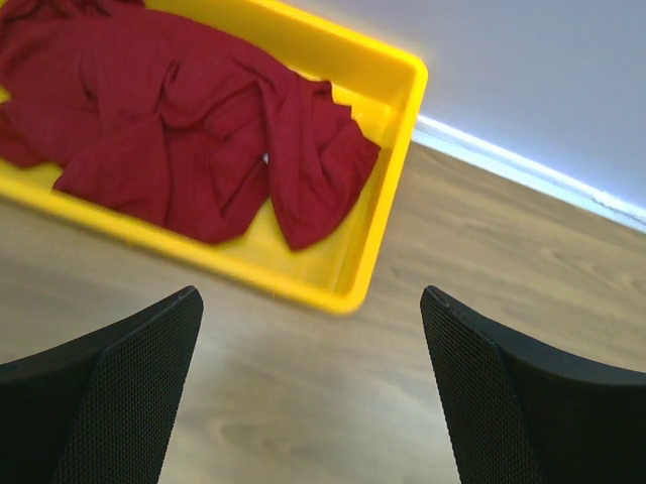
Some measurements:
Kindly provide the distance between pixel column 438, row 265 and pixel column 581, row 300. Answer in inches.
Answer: 6
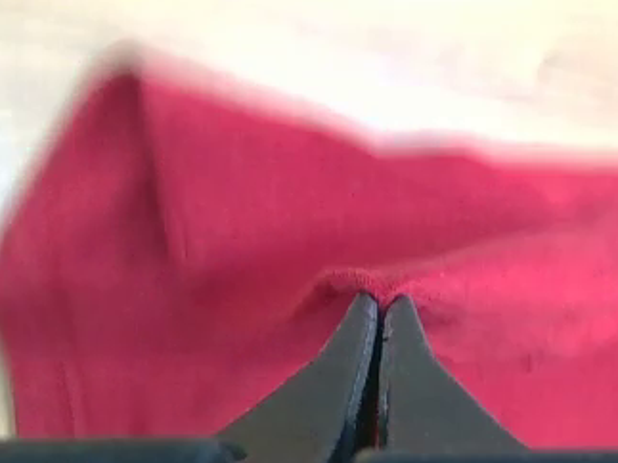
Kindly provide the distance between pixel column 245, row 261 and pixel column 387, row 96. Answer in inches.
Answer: 4
